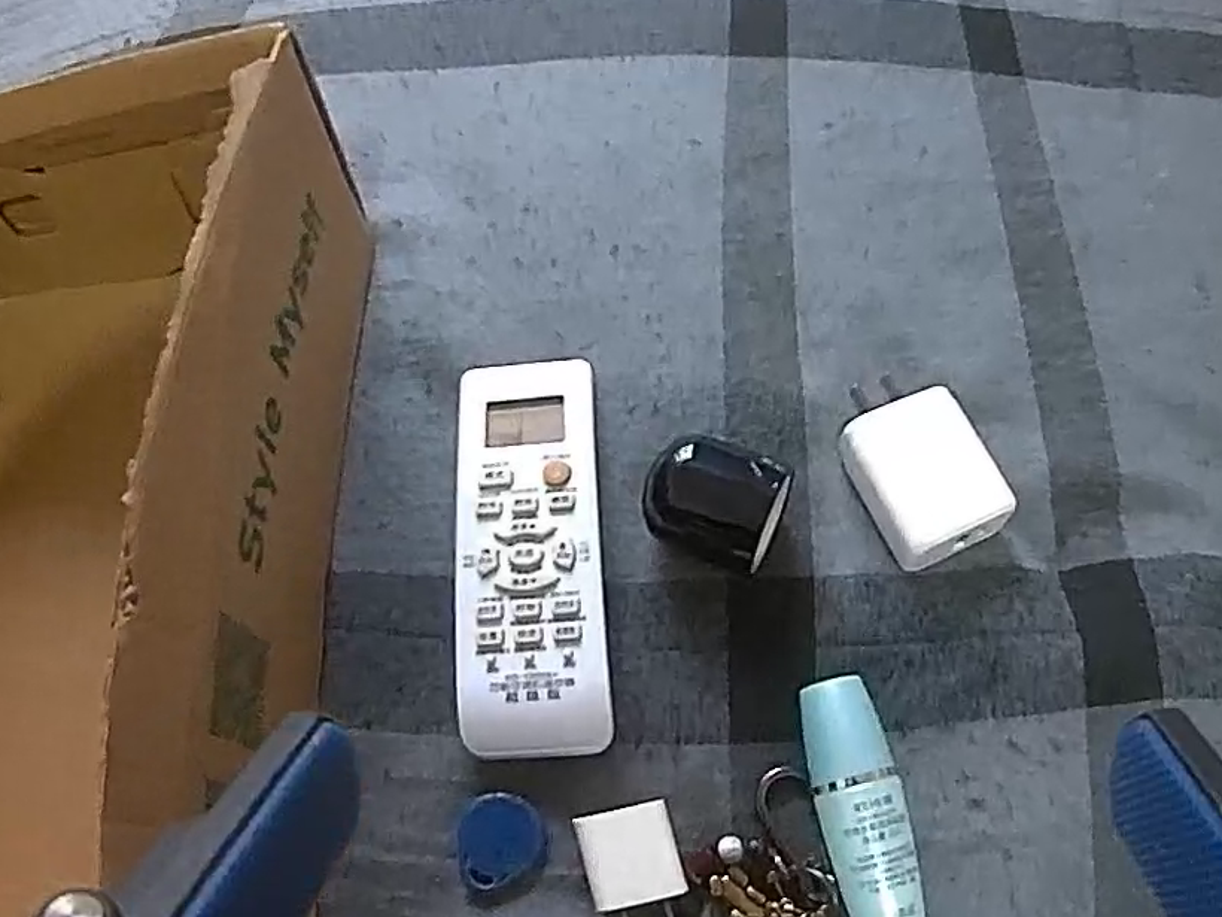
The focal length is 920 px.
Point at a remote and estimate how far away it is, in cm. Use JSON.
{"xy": [531, 561], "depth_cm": 28.1}
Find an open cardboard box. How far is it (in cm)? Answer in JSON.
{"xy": [14, 494], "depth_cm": 29.5}
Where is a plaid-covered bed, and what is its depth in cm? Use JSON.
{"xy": [908, 136], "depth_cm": 38.4}
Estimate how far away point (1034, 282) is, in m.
0.352
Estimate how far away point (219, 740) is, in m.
0.201
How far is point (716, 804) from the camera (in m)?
0.267
